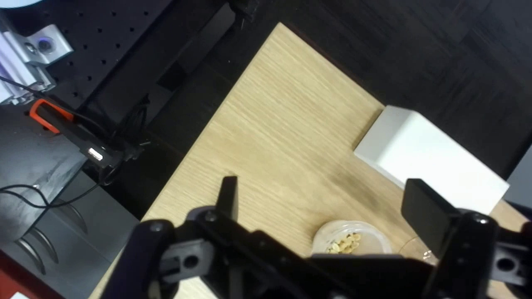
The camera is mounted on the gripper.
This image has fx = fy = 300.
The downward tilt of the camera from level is 79°.
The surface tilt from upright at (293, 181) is 90°.
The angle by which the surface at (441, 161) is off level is 3°.
